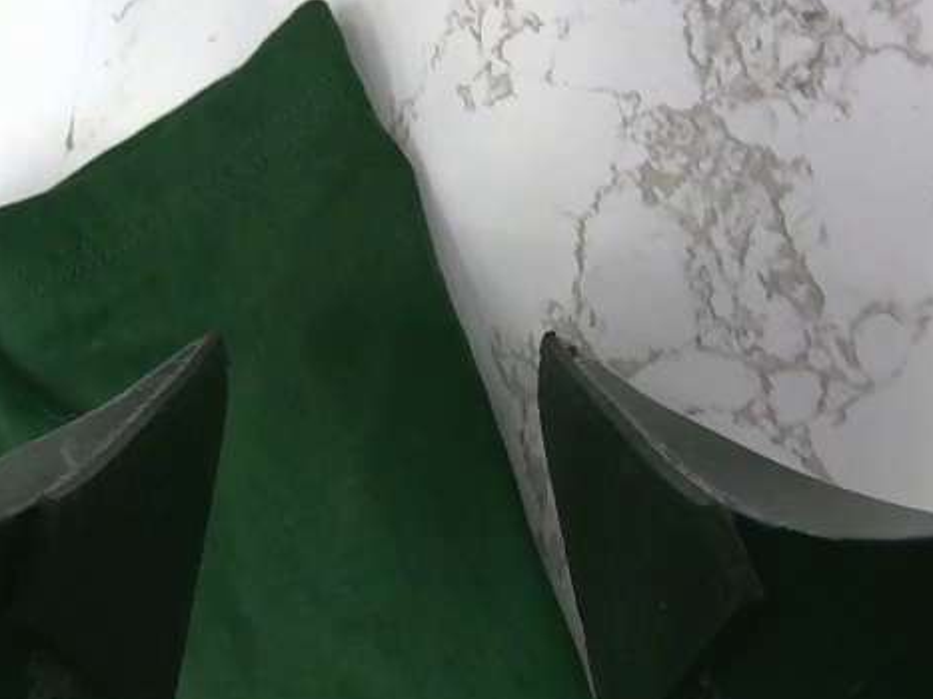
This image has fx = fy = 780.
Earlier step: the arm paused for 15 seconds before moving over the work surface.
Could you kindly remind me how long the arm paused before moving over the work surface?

15 seconds

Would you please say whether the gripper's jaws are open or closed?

The gripper's jaws are open, with a gap between them.

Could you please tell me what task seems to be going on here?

The gripper seems to be getting ready to grasp or fold a green piece of fabric, perhaps a garment.

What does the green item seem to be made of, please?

Soft woven or knitted fabric

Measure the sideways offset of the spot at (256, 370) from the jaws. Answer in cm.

Left by 2.9 cm.

